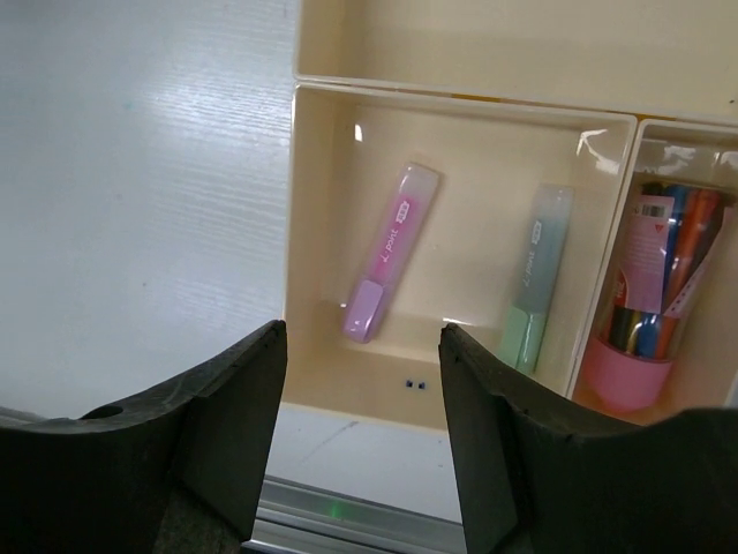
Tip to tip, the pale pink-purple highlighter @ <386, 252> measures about 4.7 inches.
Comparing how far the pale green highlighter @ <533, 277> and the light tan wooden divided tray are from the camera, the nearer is the light tan wooden divided tray.
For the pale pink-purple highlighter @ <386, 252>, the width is 0.8 inches.
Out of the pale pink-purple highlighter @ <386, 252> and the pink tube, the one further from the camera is the pale pink-purple highlighter.
